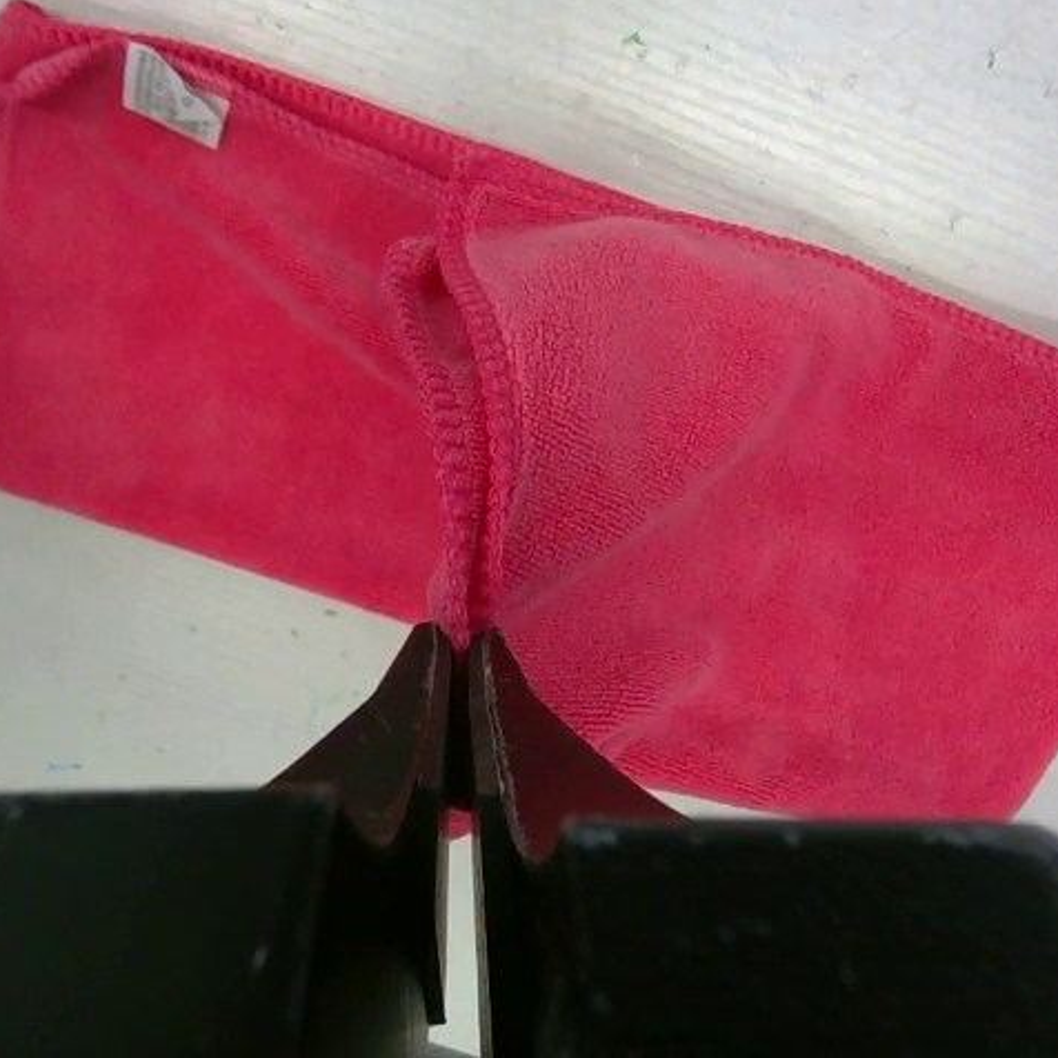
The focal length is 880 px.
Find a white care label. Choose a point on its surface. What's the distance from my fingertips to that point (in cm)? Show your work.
Where the fingertips would meet: at (460, 644), depth ≈ 14.9 cm
White care label: at (156, 92), depth ≈ 22.4 cm
Ahead = object depth − fingertip depth = 22.4 − 14.9 = 7.5 cm
Right of the fingertips ≈ -7.9 cm
Down from the fingertips ≈ -13.3 cm
Total distance = √(ahead² + right² + down²) = √(7.5² + (-7.9)² + (-13.3)²) = 17.2 cm
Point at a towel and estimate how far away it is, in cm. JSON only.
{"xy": [803, 530], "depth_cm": 24.6}
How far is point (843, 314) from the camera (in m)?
0.223
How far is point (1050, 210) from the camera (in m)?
0.222
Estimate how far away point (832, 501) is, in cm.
24.3
